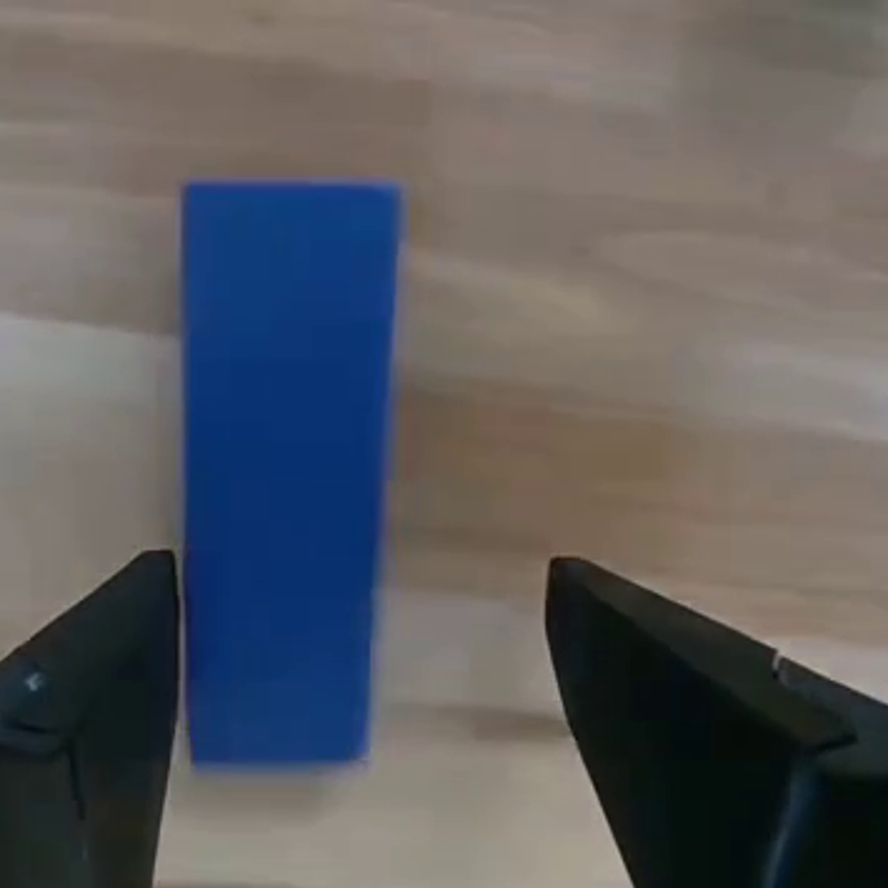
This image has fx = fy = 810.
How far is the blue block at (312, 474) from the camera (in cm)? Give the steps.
True span ≈ 2.4 cm
Edges: (186, 474), (383, 474)
Span in the image = 383 - 186 = 197 px
Depth = focal length * true span / span in the image = 810 * 2.4 / 197 = 9.9 cm
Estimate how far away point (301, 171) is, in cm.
10.2
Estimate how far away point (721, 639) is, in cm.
7.7
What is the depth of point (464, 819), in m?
0.13
